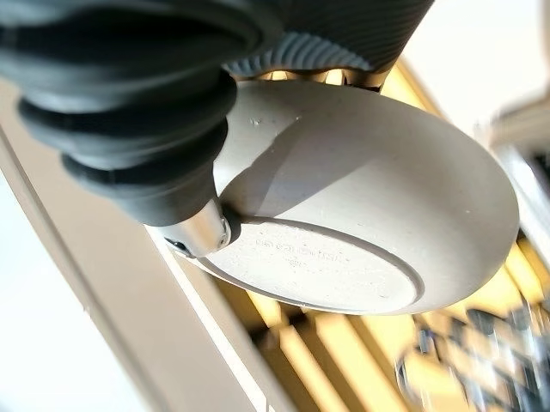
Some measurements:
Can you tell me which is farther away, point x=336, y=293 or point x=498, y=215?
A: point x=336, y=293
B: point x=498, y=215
A
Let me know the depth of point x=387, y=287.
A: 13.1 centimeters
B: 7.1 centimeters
A
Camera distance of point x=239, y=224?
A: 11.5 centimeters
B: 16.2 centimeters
A
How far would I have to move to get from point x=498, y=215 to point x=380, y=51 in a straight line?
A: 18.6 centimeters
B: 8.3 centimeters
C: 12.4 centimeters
B
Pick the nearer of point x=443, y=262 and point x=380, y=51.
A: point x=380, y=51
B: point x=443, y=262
A
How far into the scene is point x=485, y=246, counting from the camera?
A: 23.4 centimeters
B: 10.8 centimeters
B
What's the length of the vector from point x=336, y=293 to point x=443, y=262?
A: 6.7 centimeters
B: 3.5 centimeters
A
